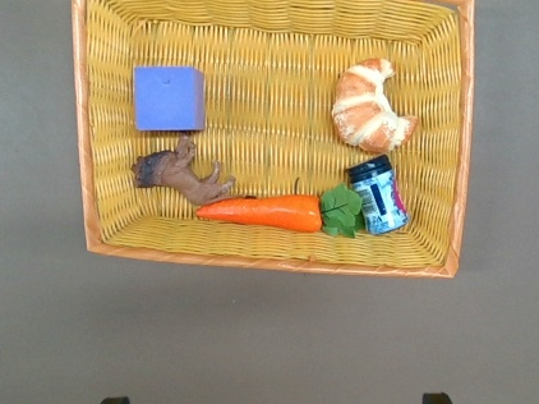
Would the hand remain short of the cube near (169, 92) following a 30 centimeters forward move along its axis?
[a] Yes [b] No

[a]

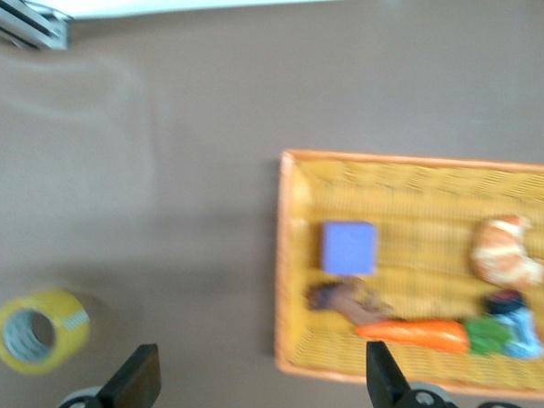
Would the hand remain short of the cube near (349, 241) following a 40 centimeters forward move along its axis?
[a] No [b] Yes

[a]

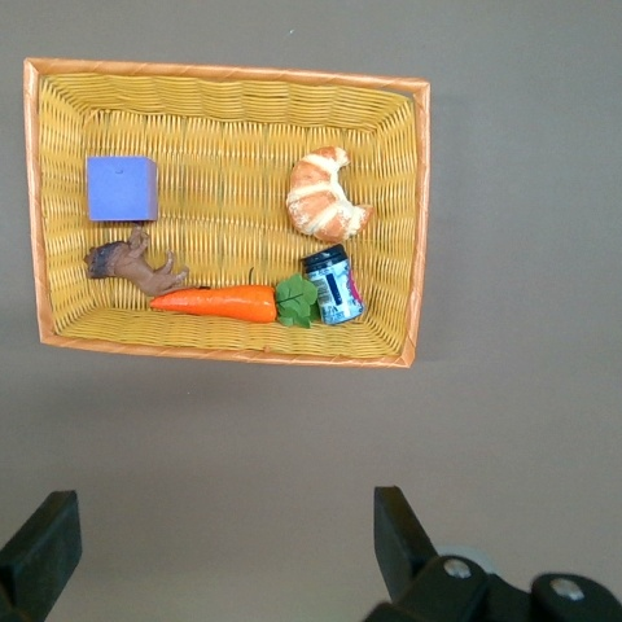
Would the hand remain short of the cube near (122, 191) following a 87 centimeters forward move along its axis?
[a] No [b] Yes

[a]

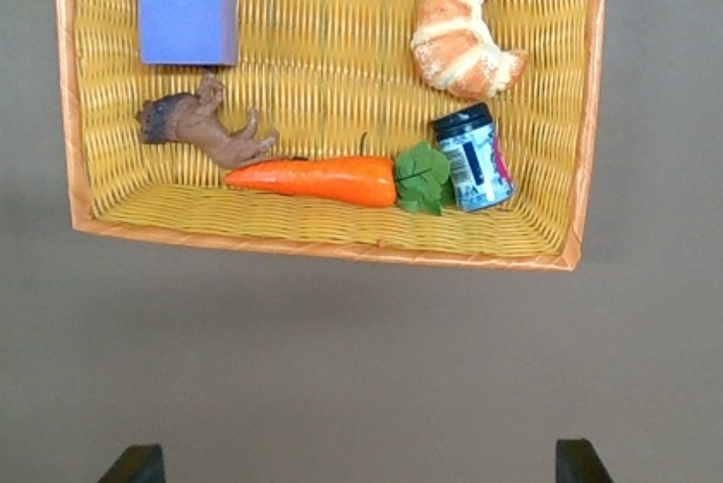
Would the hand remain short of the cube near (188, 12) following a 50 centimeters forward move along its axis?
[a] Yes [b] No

[b]

